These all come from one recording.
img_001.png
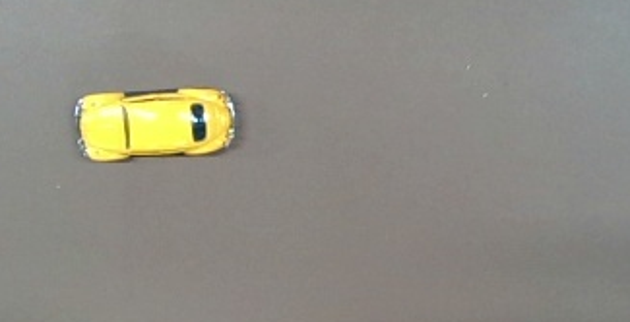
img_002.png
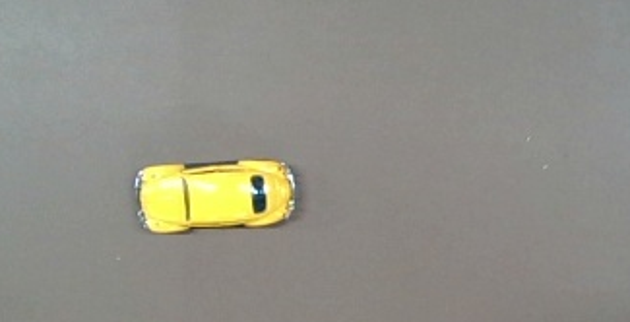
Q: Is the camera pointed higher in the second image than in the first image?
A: yes
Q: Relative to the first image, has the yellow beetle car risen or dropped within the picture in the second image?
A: dropped
